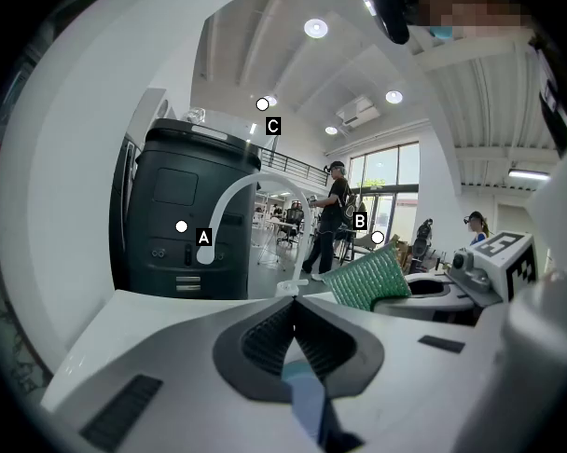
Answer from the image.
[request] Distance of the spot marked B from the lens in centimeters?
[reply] 204 cm, roughly.
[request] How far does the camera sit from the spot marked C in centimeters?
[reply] Close to 439 cm.
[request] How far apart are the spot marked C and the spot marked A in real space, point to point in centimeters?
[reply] It's about 612 cm.
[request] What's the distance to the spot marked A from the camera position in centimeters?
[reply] It's roughly 47 cm from the lens.
